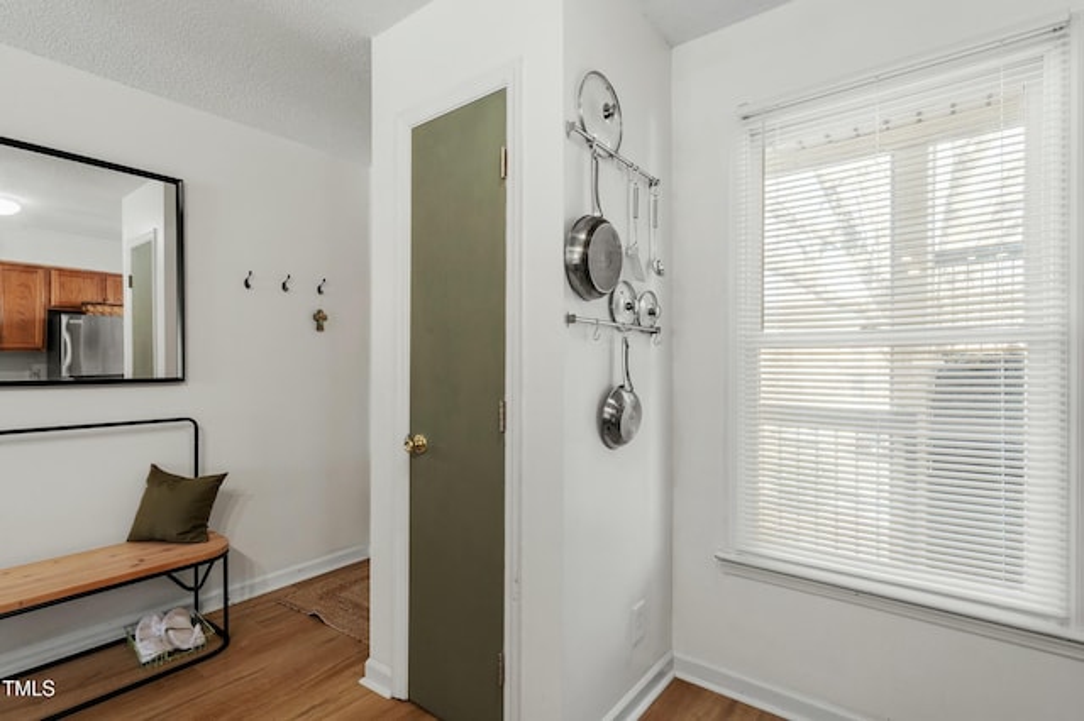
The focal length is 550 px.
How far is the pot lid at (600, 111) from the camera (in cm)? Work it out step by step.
Edges: (600, 71), (604, 146)
Real size ≈ 23.7 cm
Apparent size = √((604 − 600)² + (146 − 71)²) = 75 px
Distance = focal length × real size ÷ apparent size = 550 × 23.7 ÷ 75 = 173.8 cm
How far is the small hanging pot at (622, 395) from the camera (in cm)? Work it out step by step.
Edges: (629, 342), (598, 434)
Real size ≈ 31.4 cm
Apparent size = √((629 − 598)² + (434 − 342)²) = 97 px
Distance = focal length × real size ÷ apparent size = 550 × 31.4 ÷ 97 = 178.0 cm
